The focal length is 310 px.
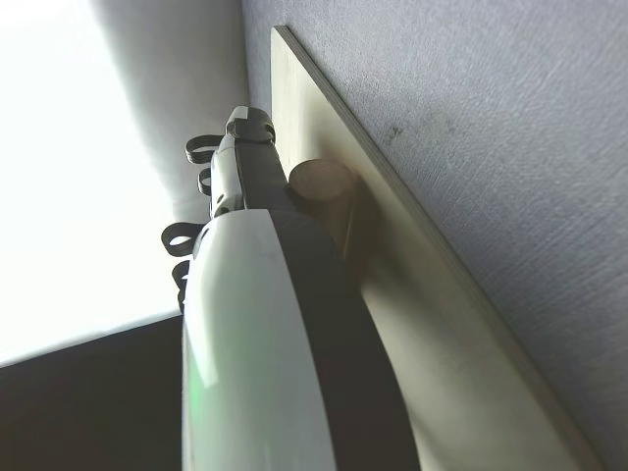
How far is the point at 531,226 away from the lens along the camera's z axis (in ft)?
0.242

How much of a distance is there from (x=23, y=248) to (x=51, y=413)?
1.010 ft

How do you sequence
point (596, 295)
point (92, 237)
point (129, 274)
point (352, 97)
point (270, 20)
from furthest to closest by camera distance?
point (129, 274), point (92, 237), point (270, 20), point (352, 97), point (596, 295)

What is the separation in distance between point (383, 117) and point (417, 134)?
0.020m

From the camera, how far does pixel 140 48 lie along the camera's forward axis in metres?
0.226

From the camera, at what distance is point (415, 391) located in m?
0.141

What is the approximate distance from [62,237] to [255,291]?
1.271 feet

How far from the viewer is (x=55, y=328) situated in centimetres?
43.6

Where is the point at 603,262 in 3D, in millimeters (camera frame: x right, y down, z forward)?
(57, 0, 61)

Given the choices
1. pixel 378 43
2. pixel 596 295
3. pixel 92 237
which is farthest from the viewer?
pixel 92 237

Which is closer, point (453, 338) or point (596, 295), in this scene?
point (596, 295)

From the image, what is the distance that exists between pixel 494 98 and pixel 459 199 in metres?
0.029

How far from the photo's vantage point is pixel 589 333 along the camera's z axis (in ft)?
0.223

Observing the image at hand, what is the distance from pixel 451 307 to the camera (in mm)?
102

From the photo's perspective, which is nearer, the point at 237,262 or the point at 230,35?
the point at 237,262

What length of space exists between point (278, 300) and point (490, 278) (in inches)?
2.55

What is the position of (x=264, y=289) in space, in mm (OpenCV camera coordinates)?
(-12, 6, 63)

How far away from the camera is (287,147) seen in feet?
0.672

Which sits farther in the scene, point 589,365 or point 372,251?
point 372,251

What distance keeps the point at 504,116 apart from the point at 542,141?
0.037 feet

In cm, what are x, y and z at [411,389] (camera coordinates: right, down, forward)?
(4.0, 6.0, 14.4)

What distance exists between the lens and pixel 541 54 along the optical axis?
6.0 cm

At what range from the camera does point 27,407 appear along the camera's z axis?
0.458 m
